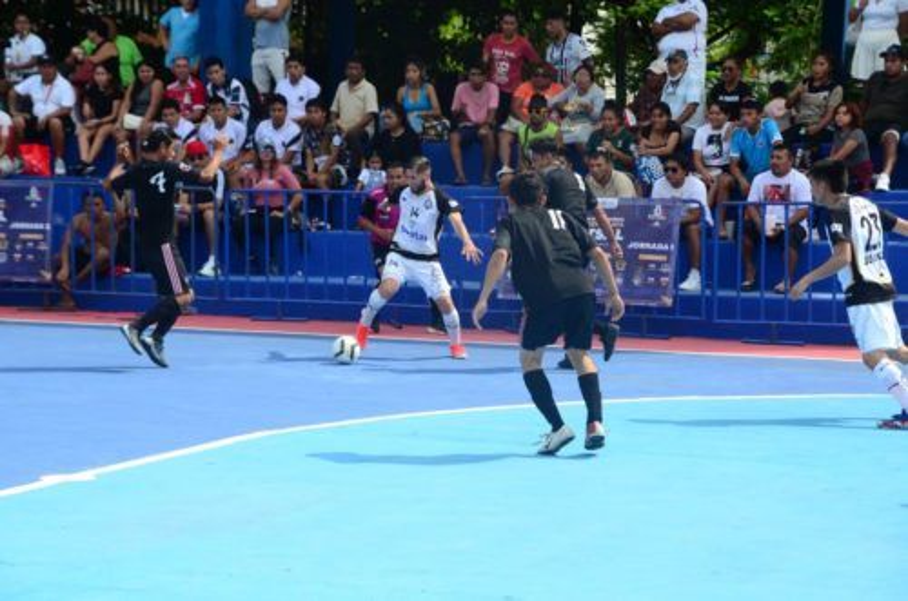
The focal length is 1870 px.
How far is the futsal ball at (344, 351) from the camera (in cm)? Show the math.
Edges: (331, 349), (361, 349)
Physical size ≈ 25.1 cm
Size in pixels = 361 − 331 = 30 px
Depth = focal length × physical size ÷ size in pixels = 1870 × 25.1 ÷ 30 = 1564.6 cm
